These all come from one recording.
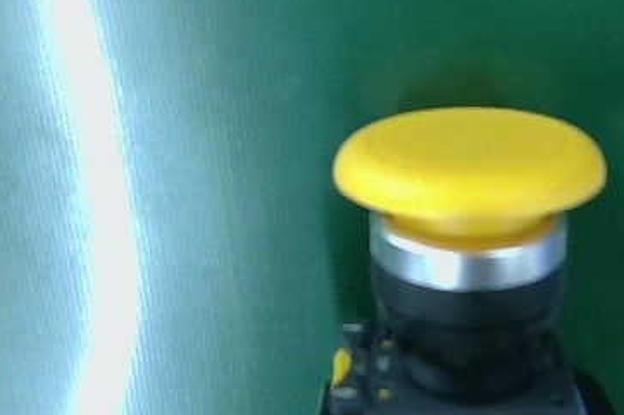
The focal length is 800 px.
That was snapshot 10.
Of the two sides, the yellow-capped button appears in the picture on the right.
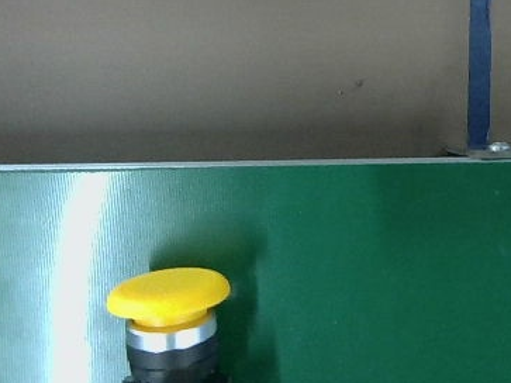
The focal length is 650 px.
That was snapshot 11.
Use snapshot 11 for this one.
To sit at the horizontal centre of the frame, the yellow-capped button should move right.
